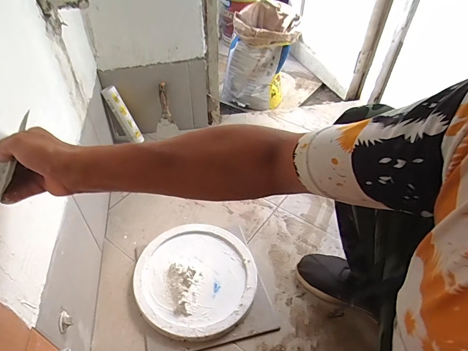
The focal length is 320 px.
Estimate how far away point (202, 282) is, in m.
0.766
